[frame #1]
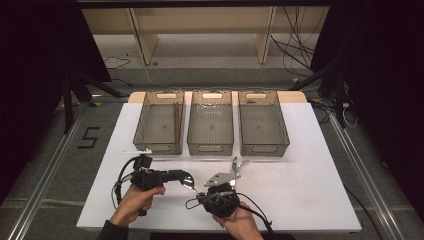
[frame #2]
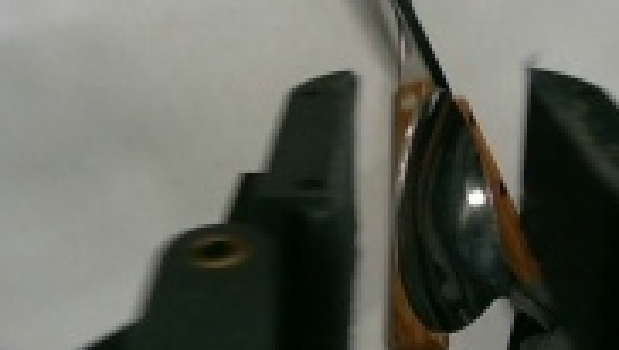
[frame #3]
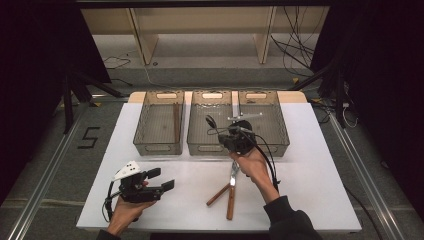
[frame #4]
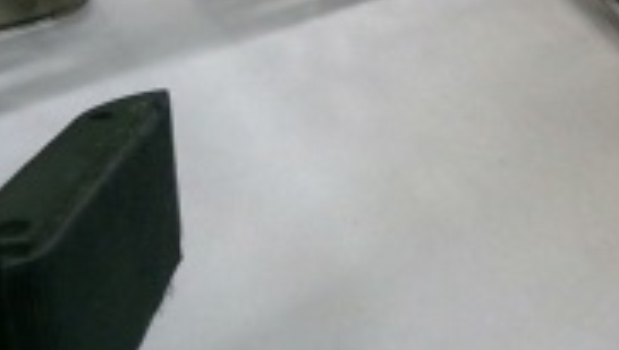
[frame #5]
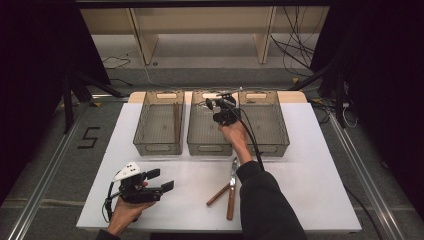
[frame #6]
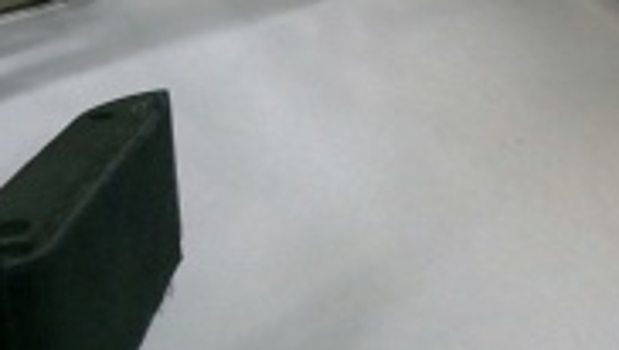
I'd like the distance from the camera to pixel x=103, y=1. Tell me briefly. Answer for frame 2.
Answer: Close to 203 millimeters.
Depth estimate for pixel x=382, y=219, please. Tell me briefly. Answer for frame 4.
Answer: 194 millimeters.
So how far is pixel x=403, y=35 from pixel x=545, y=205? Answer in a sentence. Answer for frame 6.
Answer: The distance is about 70 millimeters.
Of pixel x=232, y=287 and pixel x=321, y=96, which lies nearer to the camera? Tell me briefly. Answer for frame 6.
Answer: pixel x=232, y=287
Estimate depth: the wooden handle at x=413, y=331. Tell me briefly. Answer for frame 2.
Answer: 216 millimeters or so.
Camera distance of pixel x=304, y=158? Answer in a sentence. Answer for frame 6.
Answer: The camera is 191 millimeters from pixel x=304, y=158.
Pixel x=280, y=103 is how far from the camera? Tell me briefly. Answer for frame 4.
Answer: Maybe 210 millimeters.
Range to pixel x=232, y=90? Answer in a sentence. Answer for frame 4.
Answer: I'd say 208 millimeters.
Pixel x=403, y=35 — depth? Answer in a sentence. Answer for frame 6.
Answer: Pixel x=403, y=35 sits about 231 millimeters away.
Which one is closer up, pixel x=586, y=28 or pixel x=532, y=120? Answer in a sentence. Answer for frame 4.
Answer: Pixel x=532, y=120 is closer.
